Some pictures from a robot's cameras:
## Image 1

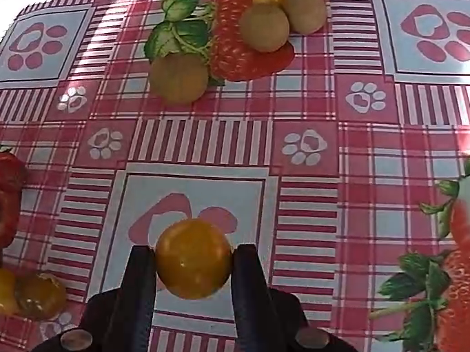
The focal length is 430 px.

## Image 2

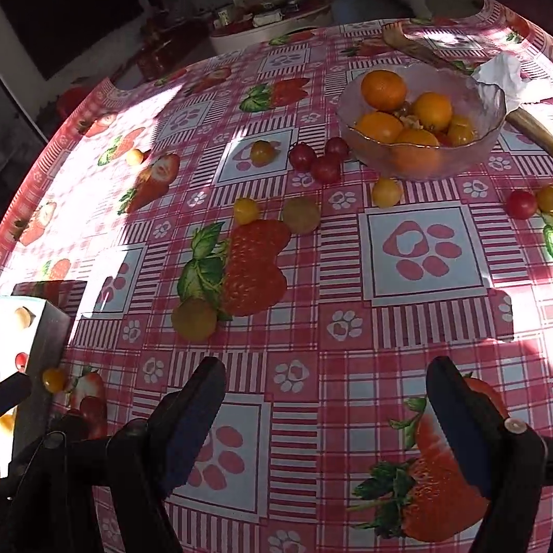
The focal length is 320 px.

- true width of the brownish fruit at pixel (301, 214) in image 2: 1.0 inches
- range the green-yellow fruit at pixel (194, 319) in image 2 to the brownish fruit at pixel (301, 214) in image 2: 3.6 inches
